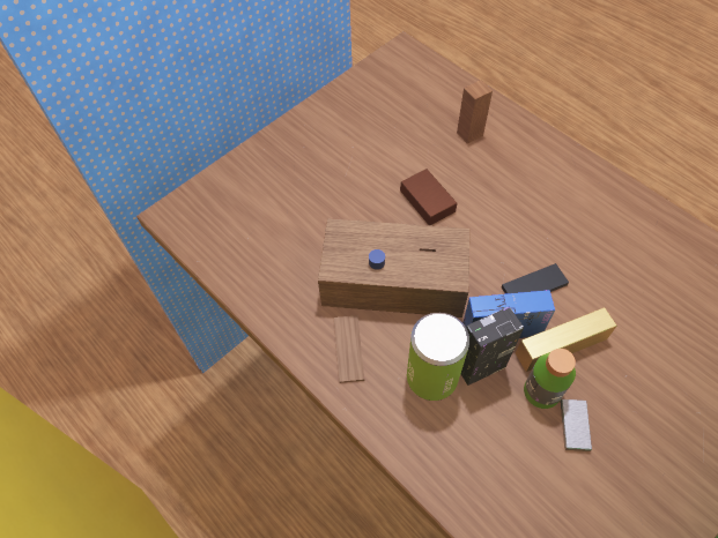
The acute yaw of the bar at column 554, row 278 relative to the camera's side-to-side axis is 23°.
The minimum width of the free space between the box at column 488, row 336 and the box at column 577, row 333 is 2.1 cm.
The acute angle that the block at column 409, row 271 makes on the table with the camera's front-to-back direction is 82°.
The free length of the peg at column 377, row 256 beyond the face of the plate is 1.6 cm.
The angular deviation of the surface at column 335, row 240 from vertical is 90°.
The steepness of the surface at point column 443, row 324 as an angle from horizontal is 0°.
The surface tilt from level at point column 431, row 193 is 0°.
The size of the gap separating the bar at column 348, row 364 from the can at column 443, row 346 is 5.4 cm.
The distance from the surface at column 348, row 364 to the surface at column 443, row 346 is 16.3 cm.
